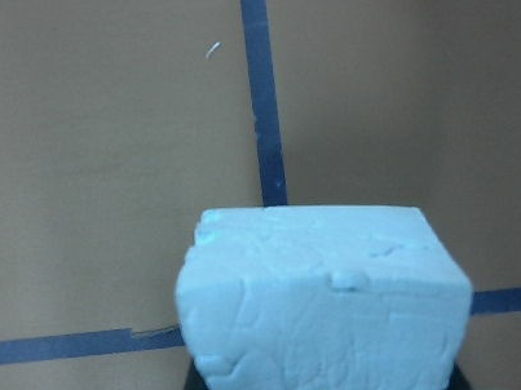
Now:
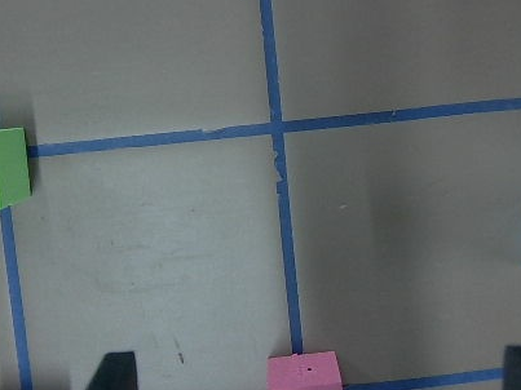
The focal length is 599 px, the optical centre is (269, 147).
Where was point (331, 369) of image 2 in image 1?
out of view
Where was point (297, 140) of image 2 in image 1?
hidden
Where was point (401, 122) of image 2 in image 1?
out of view
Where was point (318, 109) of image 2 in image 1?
hidden
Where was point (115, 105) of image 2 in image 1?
out of view
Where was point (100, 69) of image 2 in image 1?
out of view
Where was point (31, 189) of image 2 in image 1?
out of view
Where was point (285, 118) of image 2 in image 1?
hidden
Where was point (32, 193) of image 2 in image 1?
out of view
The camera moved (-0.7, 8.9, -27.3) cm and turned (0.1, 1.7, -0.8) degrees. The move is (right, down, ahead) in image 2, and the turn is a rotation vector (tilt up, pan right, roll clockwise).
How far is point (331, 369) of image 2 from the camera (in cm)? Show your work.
Match in image 1: out of view, so can't triangulate
Depth by eye ≈ 50.6 cm
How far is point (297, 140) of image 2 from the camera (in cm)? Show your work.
Match in image 1: hidden, so can't triangulate
Depth by eye ≈ 51.8 cm
